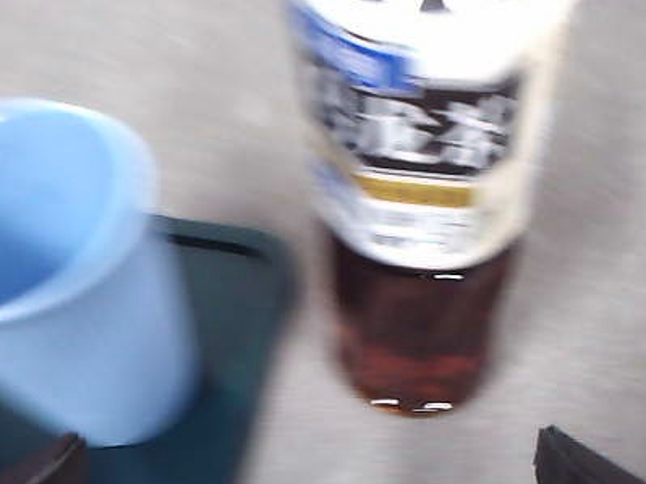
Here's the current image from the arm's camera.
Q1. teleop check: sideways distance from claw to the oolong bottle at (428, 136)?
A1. 2.4cm right

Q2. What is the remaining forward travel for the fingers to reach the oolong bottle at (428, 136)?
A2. approximately 4.8cm

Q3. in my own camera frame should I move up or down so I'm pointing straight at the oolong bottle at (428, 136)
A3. up

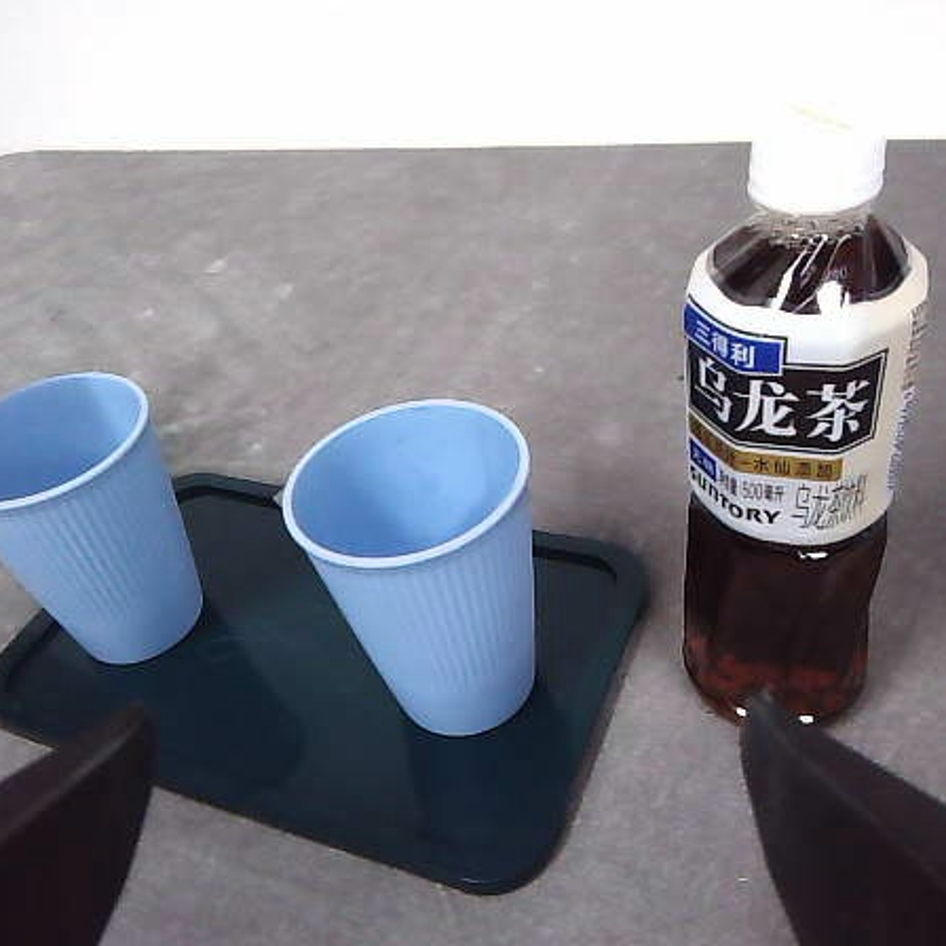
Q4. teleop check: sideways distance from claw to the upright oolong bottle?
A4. 8.8cm right

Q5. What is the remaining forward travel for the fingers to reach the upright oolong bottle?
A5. approximately 12.7cm

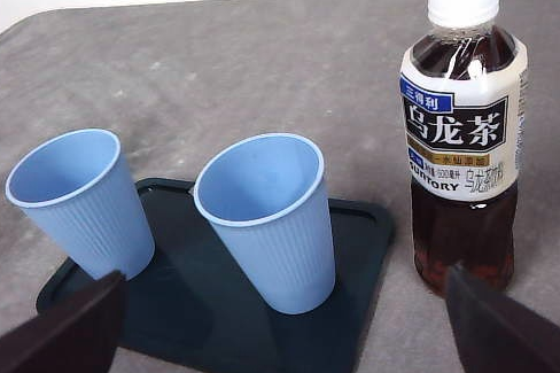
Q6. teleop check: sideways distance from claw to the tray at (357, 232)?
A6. 5.5cm right

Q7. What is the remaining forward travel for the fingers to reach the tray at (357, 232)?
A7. approximately 24.8cm

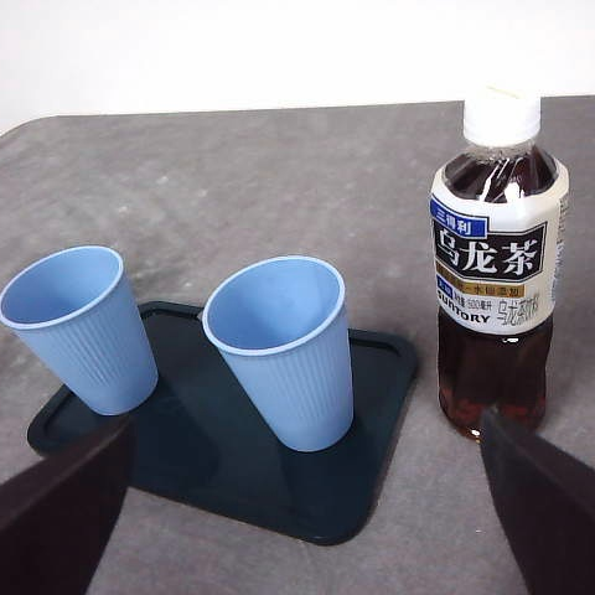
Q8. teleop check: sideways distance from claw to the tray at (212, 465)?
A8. 6.2cm left

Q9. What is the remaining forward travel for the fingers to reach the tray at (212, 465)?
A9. approximately 19.6cm

